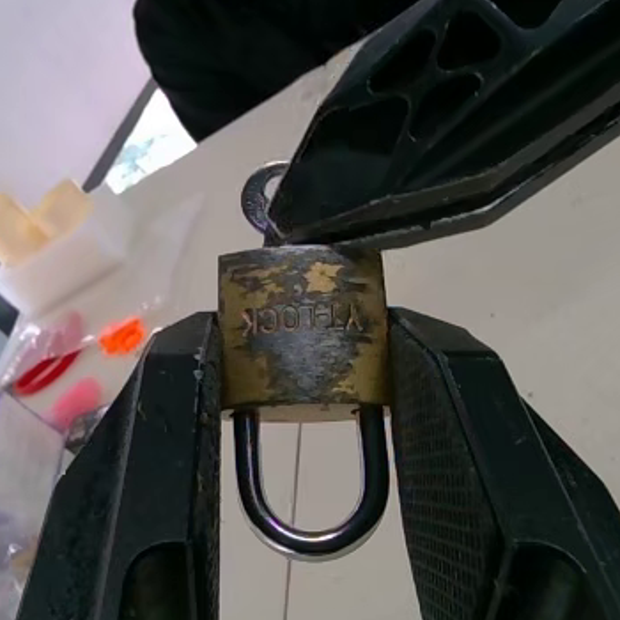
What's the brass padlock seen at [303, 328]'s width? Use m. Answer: Roughly 0.022 meters.
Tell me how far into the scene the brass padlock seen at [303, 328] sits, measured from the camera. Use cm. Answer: Around 9.3 centimeters.
